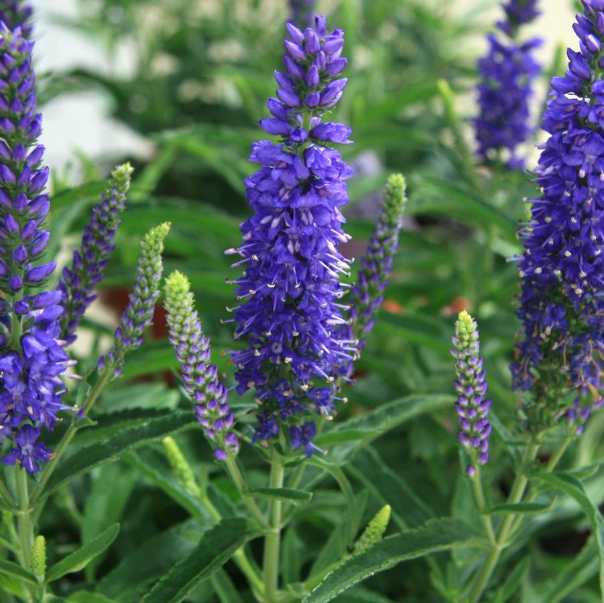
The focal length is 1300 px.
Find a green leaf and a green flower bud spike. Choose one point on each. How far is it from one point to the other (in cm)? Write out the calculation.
Green leaf: at (117, 447), depth ≈ 37.6 cm
Green flower bud spike: at (139, 299), depth ≈ 35.7 cm
Offset across the image ≈ 4.4 cm
Depth offset = 37.6 - 35.7 = 1.9 cm
Total distance = √(offset across the image² + depth offset²) = √(4.4² + 1.9²) = 4.8 cm
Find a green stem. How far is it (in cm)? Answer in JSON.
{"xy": [69, 435], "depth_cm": 36.8}
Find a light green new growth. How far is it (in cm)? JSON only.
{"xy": [179, 465], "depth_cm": 40.4}
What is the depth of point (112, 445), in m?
0.377
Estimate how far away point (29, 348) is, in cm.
33.5
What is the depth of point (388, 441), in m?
0.532
